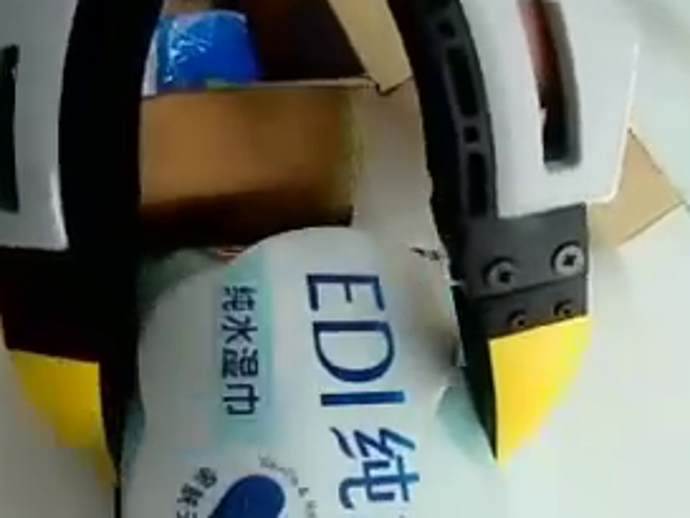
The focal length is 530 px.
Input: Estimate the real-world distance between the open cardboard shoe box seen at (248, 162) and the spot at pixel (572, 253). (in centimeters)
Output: 8.7 centimeters or so.
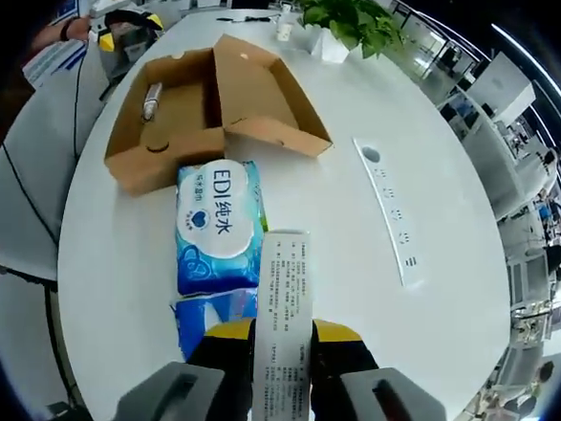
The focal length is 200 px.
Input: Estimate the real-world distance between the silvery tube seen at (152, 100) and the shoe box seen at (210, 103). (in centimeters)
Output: 12.1 centimeters or so.
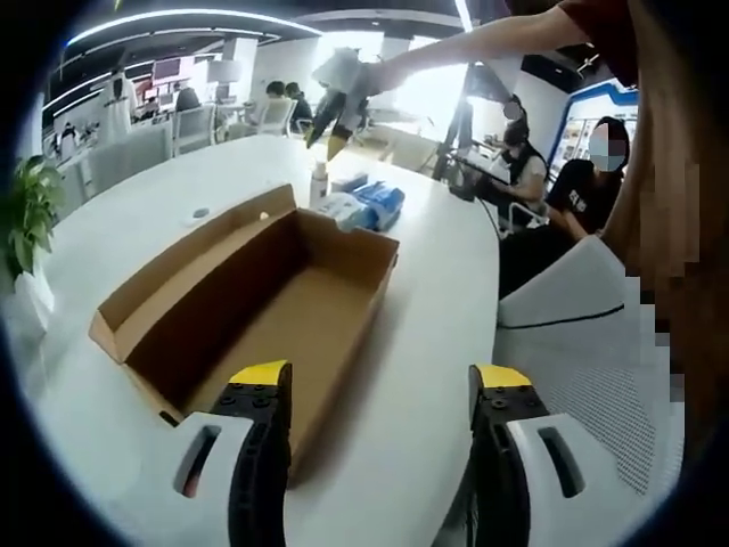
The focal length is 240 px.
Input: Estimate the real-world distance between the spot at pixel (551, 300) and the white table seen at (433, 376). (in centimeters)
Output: 20.8 centimeters or so.
